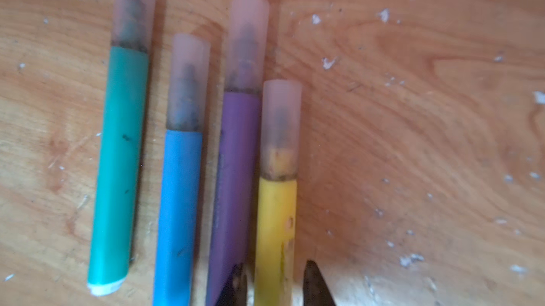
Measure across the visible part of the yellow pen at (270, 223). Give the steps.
Real size ≈ 1.4 cm
Edge pixels: (257, 223), (294, 224)
Size in the image = √((294 - 257)² + (224 - 223)²) = 37 px
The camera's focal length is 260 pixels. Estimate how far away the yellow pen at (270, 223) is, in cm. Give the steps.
Distance from the camera = focal length · real size / size in the image = 260 · 1.4 / 37 = 9.8 cm
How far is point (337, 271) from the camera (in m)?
0.107
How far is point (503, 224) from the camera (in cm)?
9.8
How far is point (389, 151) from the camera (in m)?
0.103
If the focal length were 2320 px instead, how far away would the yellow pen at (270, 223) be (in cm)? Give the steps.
Distance from the camera = focal length · real size / size in the image = 2320 · 1.4 / 37 = 87.8 cm
